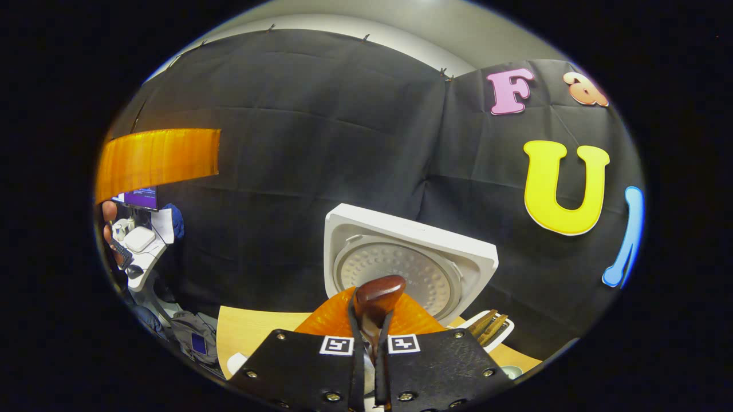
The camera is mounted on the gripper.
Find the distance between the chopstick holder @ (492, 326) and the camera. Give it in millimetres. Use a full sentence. From where the picture was taken, the chopstick holder @ (492, 326) is about 224 millimetres away.
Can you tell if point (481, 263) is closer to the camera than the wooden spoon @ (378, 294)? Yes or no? No
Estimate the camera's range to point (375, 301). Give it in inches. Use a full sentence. Relative to the camera, point (375, 301) sits at a depth of 3.6 inches.
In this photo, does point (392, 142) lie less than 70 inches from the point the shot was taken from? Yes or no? Yes
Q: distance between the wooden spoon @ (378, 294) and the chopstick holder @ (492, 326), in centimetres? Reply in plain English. Straight-line distance, the wooden spoon @ (378, 294) to the chopstick holder @ (492, 326): 34.5 centimetres.
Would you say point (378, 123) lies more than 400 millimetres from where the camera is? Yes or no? Yes
